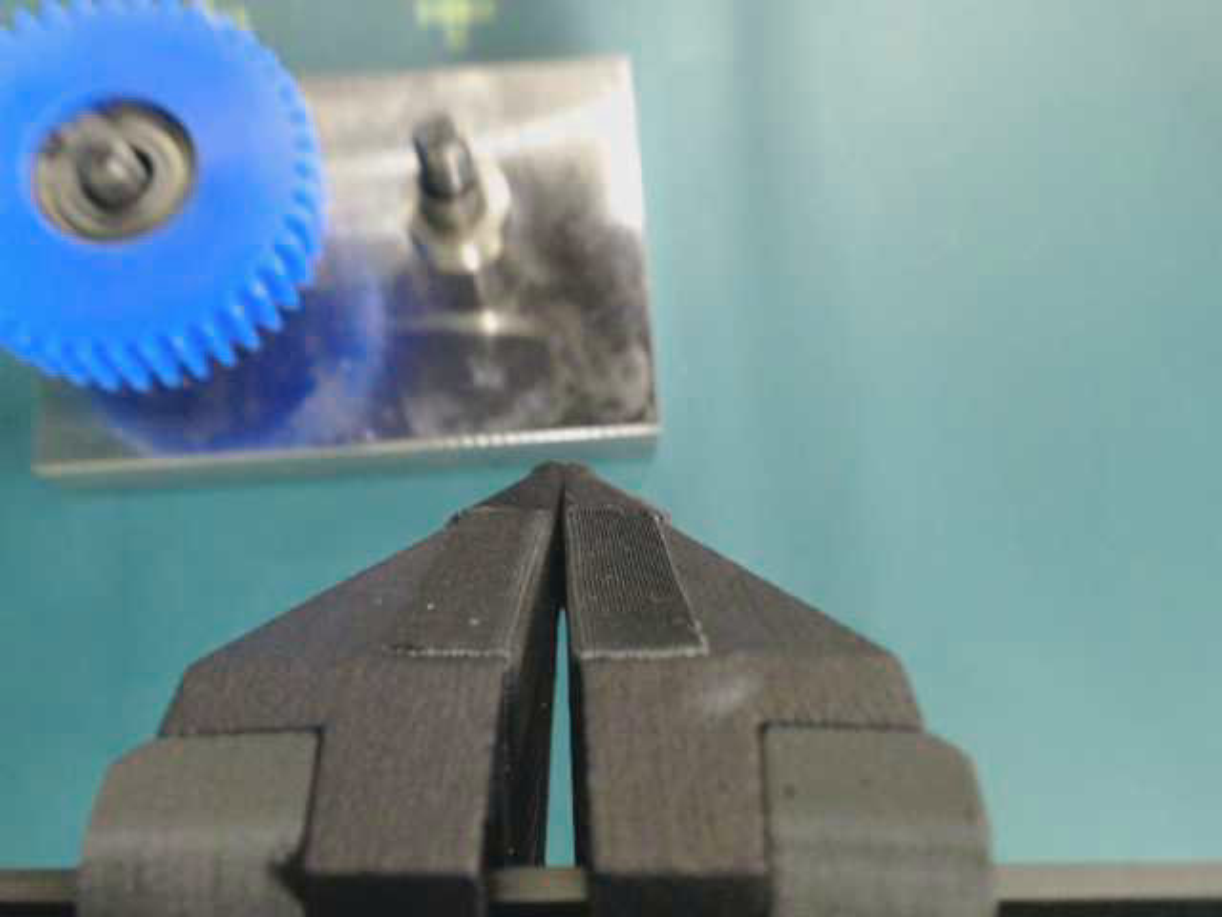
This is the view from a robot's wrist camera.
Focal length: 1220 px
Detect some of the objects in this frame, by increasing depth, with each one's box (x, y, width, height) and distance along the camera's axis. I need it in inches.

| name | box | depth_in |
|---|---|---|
| blue plastic gear | [0, 0, 323, 392] | 9.7 |
| metal plate | [34, 59, 625, 424] | 11.7 |

